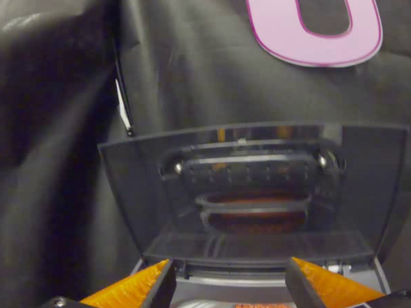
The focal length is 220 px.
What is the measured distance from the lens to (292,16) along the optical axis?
0.339 m

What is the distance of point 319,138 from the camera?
207 millimetres

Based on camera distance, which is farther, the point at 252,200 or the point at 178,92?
the point at 178,92

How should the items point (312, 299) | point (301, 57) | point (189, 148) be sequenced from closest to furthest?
1. point (312, 299)
2. point (189, 148)
3. point (301, 57)

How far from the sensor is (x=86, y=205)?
1.211 ft

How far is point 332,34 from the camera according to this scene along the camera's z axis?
33.0cm

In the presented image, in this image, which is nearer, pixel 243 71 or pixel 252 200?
pixel 252 200

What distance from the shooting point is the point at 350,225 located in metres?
0.235

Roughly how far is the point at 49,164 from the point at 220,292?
345 mm

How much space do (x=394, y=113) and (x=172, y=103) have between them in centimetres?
48.5

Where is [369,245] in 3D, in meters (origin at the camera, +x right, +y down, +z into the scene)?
(0.233, 0.148, 0.232)

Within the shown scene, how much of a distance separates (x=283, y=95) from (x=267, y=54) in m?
0.104

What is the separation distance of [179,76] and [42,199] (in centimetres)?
36.7

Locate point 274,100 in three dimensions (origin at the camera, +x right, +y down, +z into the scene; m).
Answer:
(0.138, -0.129, 0.432)

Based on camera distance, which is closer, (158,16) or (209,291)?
(209,291)

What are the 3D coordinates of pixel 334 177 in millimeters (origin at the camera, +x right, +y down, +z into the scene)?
(141, 27, 217)

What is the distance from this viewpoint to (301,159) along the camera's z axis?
0.210 metres

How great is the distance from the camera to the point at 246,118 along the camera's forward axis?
0.464 metres

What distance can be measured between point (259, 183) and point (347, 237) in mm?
162

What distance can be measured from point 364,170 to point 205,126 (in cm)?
34.5

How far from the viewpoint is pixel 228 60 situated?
419 millimetres

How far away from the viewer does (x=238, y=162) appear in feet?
0.765

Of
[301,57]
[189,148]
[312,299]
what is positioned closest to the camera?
[312,299]
